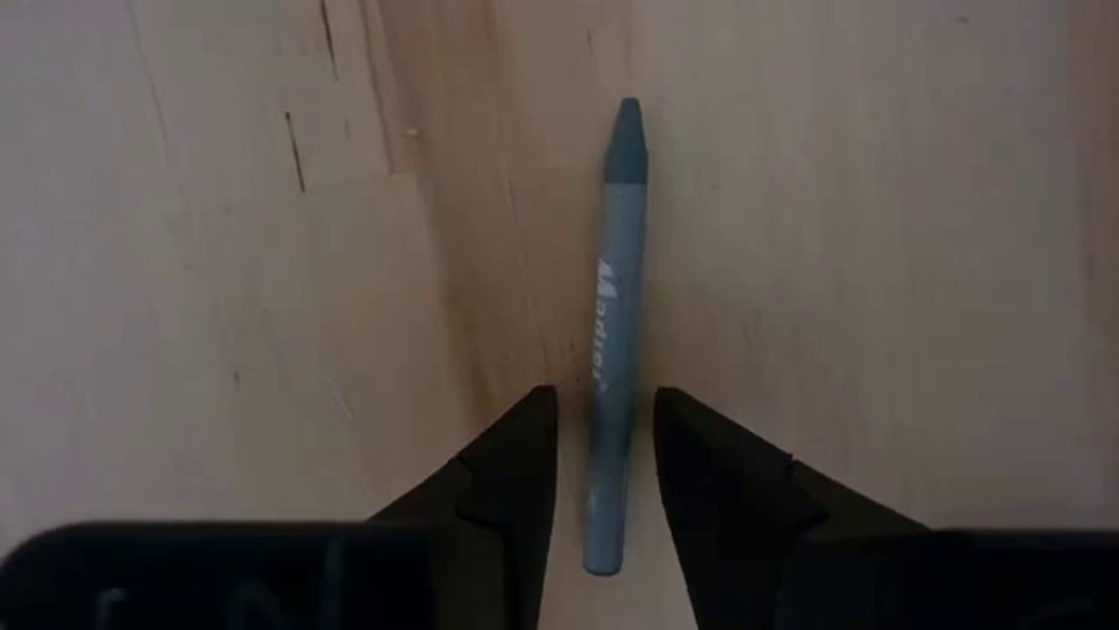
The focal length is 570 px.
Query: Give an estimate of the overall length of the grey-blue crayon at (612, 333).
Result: Along its longest axis, the grey-blue crayon at (612, 333) measures 9.2 centimeters.
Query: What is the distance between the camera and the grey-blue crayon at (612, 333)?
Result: The grey-blue crayon at (612, 333) has a depth from the camera of 10.8 centimeters.
